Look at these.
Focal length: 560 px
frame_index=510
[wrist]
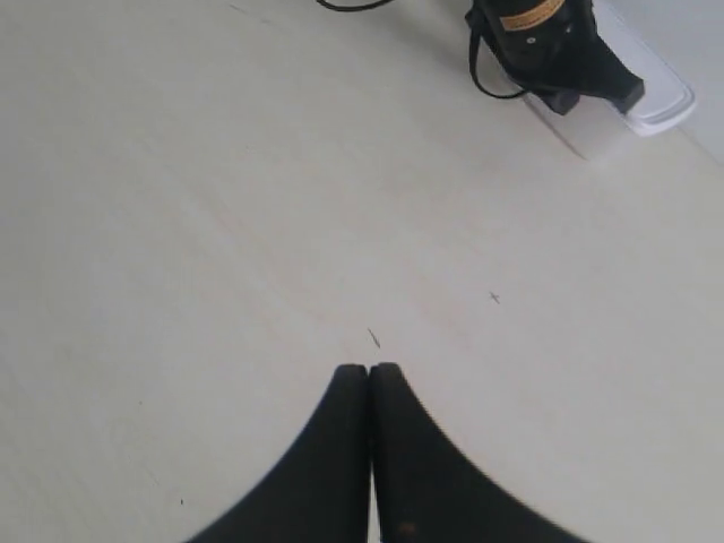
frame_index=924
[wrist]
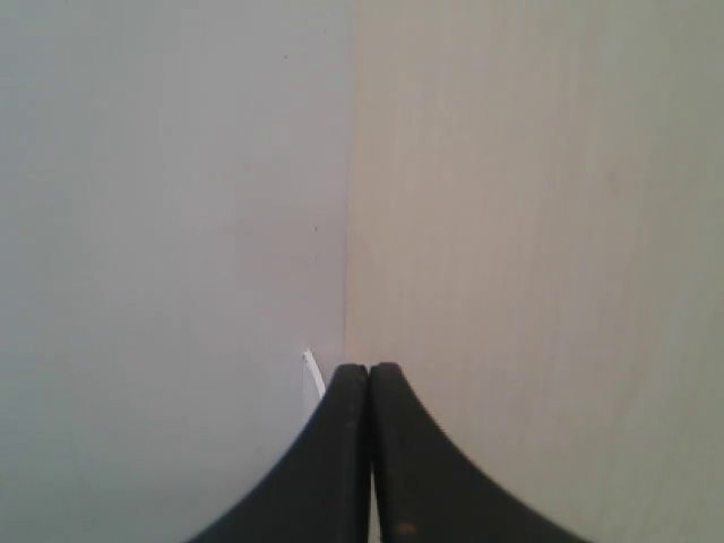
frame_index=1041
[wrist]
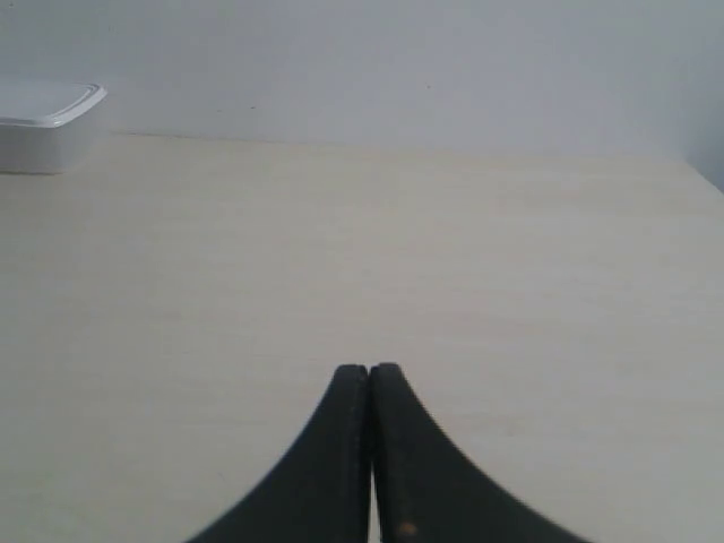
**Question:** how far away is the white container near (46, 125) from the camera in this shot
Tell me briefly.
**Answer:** The white container near (46, 125) sits about 53.3 centimeters away.

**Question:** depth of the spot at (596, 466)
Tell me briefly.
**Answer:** I'd estimate 31.9 centimeters.

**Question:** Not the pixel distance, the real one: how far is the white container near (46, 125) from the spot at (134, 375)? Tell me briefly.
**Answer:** Straight line: 30.9 centimeters.

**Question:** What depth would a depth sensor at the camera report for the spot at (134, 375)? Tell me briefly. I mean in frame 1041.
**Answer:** 35.1 centimeters from the camera.

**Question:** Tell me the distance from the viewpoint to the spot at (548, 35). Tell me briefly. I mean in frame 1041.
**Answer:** Maybe 60.8 centimeters.

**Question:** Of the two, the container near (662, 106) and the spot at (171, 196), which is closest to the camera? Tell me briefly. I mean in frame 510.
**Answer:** The spot at (171, 196) is the nearer one.

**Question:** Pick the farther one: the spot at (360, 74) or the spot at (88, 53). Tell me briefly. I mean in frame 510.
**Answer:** Farther: the spot at (360, 74)

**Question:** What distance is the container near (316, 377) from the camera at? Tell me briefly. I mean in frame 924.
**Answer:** The camera is 66.0 centimeters from the container near (316, 377).

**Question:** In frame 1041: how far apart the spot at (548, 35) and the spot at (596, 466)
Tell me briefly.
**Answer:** Around 46.2 centimeters, point to point.

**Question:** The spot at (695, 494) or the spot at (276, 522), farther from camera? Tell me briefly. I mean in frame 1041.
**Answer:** The spot at (695, 494) is the more distant one.

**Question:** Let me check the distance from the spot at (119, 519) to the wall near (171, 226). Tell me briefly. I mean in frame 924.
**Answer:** I get 38.9 centimeters.

